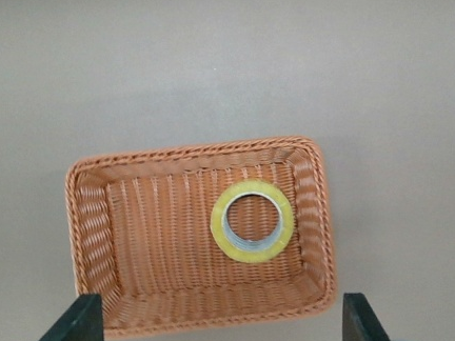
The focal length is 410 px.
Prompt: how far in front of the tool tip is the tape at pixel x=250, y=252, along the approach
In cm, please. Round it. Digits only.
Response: 39

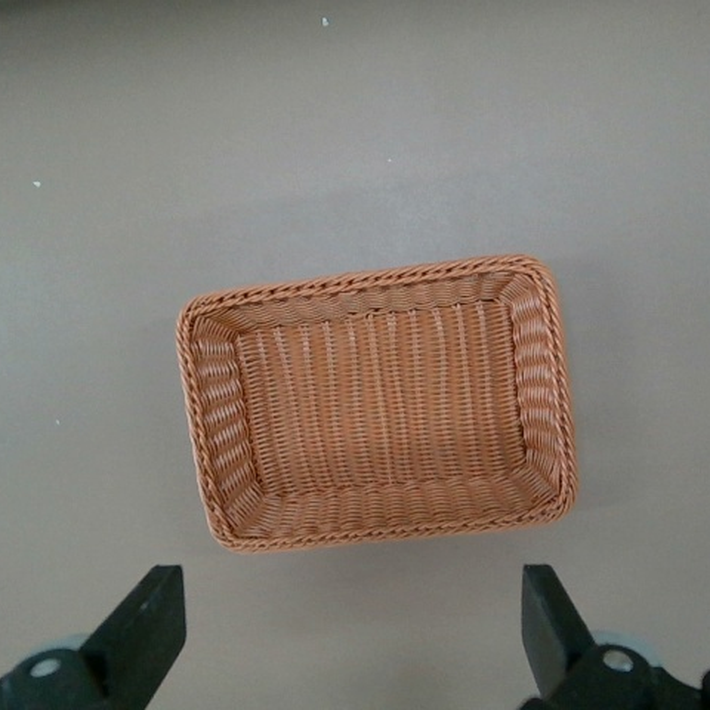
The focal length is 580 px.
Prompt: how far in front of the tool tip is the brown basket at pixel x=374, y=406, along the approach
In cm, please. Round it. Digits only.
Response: 41

